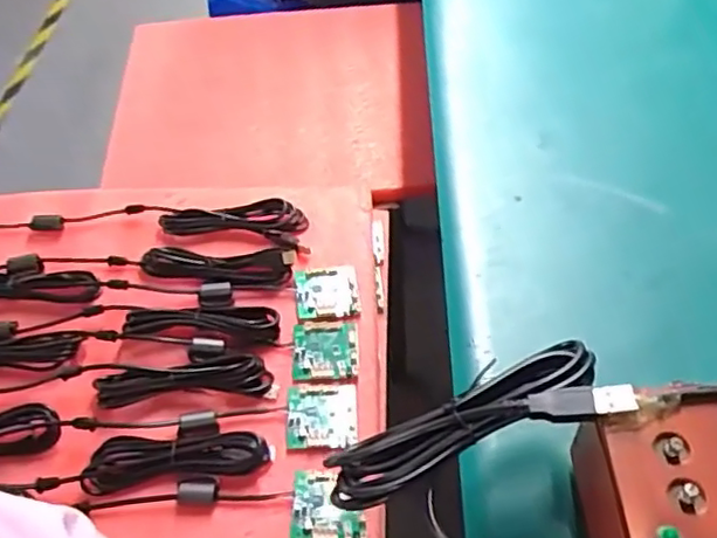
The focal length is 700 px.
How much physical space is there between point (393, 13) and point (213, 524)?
904mm

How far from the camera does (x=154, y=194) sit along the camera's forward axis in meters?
0.781

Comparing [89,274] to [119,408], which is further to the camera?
[89,274]

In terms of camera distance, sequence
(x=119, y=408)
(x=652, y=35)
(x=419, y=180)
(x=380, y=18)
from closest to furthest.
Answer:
1. (x=119, y=408)
2. (x=652, y=35)
3. (x=419, y=180)
4. (x=380, y=18)

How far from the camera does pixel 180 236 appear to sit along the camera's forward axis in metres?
0.735

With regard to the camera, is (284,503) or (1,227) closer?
(284,503)

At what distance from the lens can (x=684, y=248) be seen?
0.487 metres

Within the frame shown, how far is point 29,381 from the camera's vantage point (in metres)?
0.643

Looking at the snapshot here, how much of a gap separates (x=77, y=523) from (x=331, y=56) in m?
0.951

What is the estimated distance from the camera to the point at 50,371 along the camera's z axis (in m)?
0.641

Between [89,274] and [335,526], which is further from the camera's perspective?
[89,274]

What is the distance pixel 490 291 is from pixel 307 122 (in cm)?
60.5

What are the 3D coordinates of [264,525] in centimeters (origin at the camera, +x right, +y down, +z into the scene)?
(-7.4, 20.3, 55.4)

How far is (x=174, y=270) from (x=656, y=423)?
502mm

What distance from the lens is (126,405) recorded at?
608 mm

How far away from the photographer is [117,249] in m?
0.726

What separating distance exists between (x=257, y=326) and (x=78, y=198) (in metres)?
0.274

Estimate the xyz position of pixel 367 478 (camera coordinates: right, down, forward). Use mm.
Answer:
(5, 102, 340)

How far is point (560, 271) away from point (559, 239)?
0.032 metres

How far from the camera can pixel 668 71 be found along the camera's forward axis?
2.101ft

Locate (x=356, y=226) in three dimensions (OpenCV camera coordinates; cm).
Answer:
(-0.2, -4.6, 74.6)

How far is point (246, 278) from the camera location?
0.692 meters

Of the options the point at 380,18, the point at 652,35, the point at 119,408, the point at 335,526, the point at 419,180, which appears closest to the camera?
the point at 335,526
